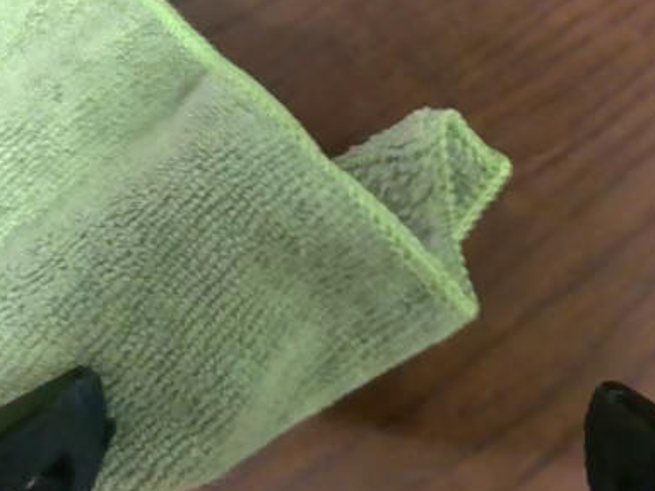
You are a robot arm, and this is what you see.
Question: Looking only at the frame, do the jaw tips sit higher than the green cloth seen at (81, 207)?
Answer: No.

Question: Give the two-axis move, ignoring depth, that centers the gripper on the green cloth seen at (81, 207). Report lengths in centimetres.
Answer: 5.2 cm left / 2.7 cm up.

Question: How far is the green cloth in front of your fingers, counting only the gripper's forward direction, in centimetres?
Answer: 2.9 cm.

